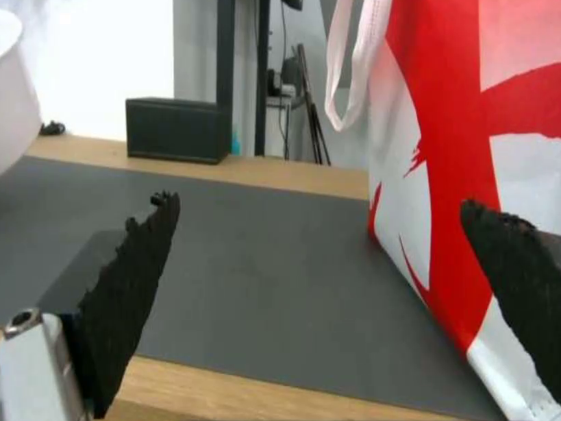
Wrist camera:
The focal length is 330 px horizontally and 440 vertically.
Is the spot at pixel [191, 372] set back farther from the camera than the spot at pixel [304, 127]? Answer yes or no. no
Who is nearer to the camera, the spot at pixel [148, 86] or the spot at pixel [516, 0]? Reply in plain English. From the camera's viewpoint, the closer of the spot at pixel [148, 86] and the spot at pixel [516, 0] is the spot at pixel [516, 0].
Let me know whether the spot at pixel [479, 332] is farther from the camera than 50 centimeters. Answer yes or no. no
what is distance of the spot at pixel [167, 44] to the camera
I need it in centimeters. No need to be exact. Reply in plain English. The spot at pixel [167, 44] sits 85 centimeters from the camera.
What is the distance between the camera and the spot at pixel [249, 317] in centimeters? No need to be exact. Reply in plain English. The spot at pixel [249, 317] sits 31 centimeters from the camera.
